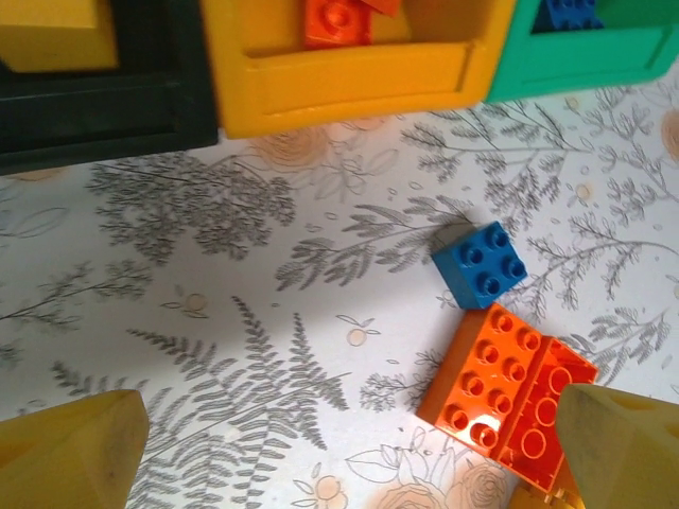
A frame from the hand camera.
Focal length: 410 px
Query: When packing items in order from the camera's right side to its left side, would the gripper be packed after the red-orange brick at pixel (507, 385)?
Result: Yes.
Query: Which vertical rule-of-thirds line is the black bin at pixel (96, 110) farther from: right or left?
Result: Right.
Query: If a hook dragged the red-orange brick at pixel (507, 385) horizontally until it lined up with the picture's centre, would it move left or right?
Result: Left.
